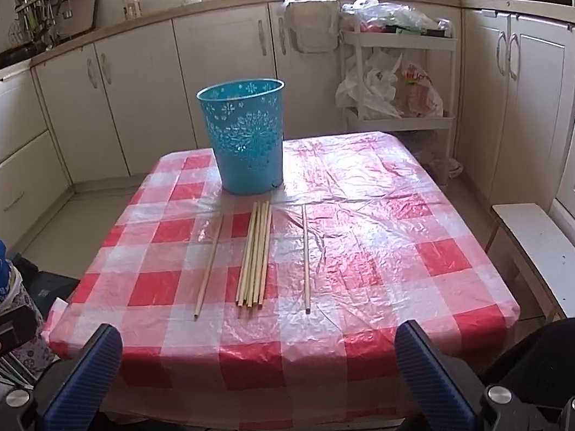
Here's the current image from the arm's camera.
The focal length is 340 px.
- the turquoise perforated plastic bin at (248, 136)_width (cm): 10.9
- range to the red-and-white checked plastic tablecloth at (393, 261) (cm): 35.7
